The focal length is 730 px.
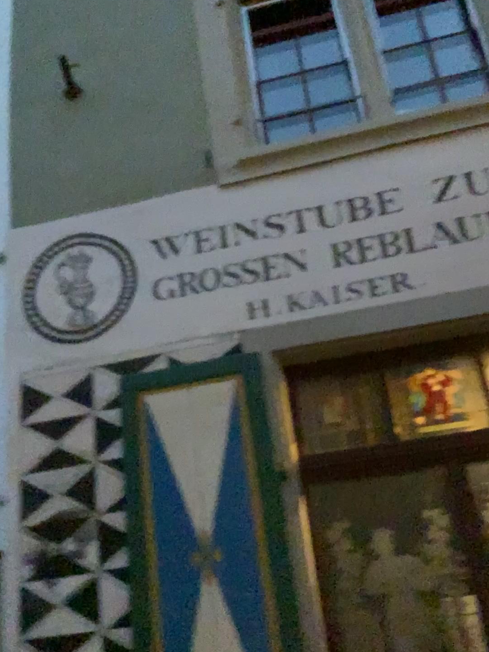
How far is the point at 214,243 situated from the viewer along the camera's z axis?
4.09 m

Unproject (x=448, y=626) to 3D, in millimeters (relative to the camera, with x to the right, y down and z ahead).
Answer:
(917, 1352, 3315)

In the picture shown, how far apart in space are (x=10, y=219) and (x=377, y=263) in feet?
7.51

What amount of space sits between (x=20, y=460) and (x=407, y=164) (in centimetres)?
262

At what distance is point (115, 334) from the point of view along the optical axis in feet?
13.1

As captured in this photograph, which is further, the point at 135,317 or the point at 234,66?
the point at 234,66

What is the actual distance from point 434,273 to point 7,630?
2773 millimetres

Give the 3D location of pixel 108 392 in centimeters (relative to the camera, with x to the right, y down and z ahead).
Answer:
(-72, 35, 386)

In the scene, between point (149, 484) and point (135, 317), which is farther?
point (135, 317)

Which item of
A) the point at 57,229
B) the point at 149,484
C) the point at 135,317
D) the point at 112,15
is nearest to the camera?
the point at 149,484

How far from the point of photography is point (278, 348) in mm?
3750

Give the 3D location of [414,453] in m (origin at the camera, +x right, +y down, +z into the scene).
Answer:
(0.83, 0.63, 3.62)

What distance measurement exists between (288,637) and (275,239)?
6.58 feet

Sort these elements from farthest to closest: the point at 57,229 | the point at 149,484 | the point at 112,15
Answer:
the point at 112,15 > the point at 57,229 > the point at 149,484

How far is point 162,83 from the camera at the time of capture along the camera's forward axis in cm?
463

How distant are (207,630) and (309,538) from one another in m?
0.61

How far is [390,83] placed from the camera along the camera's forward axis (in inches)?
171

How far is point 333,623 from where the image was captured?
341 centimetres

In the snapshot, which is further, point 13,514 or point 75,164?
point 75,164

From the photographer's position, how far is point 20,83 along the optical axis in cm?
489

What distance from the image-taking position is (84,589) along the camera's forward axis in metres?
3.51

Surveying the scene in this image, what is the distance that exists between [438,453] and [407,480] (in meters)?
0.20

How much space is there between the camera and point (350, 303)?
3769 millimetres
